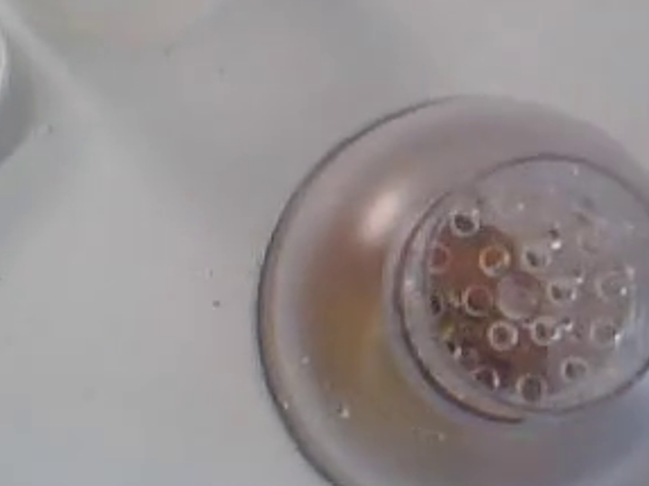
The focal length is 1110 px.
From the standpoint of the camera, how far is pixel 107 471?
35.6 cm

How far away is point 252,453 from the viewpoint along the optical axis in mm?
359

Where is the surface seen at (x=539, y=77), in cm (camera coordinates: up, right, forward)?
(5.7, 7.4, 38.7)

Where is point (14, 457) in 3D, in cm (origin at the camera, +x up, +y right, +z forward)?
(-6.9, -9.9, 35.5)

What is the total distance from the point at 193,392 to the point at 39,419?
50 millimetres

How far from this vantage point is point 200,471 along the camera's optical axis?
35.7 centimetres

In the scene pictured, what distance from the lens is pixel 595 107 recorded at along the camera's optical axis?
38.7 cm

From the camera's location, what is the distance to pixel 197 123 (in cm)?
37.8

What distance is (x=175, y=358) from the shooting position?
364 mm

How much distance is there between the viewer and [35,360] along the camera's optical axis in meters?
0.361

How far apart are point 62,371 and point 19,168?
0.228ft

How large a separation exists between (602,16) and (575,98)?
31 millimetres

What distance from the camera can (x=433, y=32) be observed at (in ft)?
1.274

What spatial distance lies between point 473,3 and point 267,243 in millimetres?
111
